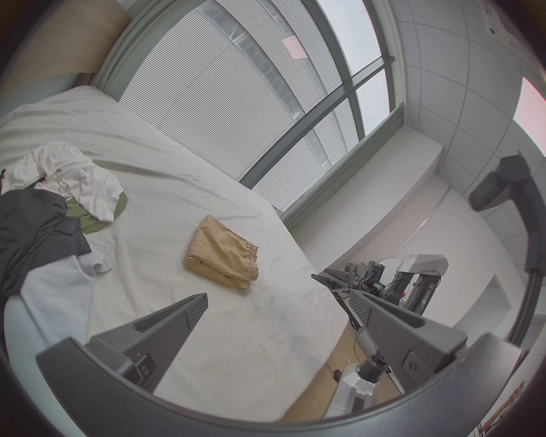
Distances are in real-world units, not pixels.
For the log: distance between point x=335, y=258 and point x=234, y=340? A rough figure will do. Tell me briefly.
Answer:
Close to 189 centimeters.
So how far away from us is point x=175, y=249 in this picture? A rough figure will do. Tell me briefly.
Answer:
Somewhere near 37 centimeters.
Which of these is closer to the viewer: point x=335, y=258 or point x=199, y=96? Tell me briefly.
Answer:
Point x=199, y=96 is closer to the camera.
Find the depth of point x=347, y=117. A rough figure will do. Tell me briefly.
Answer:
153 centimeters, roughly.
